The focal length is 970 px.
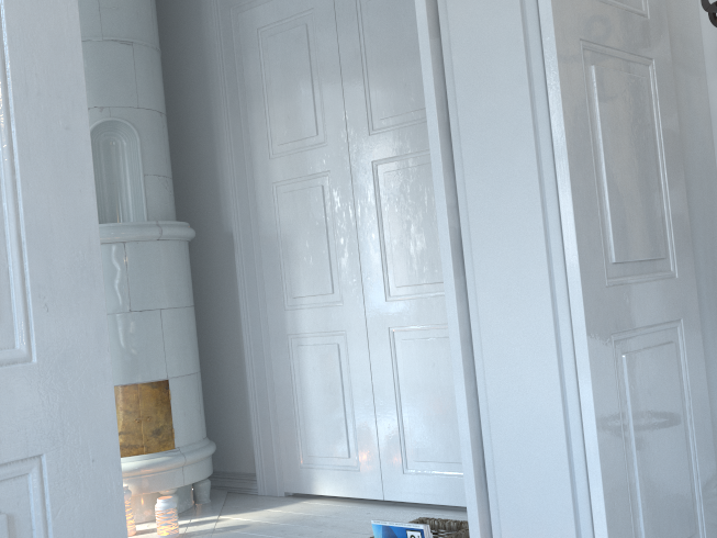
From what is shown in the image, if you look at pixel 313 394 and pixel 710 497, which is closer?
pixel 710 497

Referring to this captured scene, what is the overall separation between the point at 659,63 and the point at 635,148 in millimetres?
328

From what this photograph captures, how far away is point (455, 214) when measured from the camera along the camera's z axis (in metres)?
2.51

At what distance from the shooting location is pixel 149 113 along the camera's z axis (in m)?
4.53

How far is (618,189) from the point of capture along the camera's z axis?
243cm

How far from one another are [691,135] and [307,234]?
1934 mm

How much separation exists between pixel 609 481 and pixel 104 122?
3.00 m

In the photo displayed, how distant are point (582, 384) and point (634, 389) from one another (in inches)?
8.5

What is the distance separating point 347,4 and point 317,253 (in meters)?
1.10

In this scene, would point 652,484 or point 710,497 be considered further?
point 710,497

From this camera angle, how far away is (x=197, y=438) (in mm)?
4517

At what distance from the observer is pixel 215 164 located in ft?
16.2

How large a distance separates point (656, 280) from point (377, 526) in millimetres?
991

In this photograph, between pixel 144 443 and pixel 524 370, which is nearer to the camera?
pixel 524 370

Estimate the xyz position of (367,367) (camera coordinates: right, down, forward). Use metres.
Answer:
(0.04, 0.43, 4.26)

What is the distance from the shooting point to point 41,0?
1.26 metres

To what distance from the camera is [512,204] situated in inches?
93.3

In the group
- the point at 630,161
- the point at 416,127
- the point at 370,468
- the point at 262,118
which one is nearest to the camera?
the point at 630,161

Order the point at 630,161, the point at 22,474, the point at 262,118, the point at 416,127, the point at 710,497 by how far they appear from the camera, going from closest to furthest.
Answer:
the point at 22,474 < the point at 630,161 < the point at 710,497 < the point at 416,127 < the point at 262,118

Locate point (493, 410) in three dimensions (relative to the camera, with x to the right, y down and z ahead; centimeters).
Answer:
(34, 35, 243)

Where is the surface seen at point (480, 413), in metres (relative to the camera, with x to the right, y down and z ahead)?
(0.31, 0.37, 2.48)

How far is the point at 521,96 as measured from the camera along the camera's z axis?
7.67 ft

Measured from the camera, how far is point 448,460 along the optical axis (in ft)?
13.1
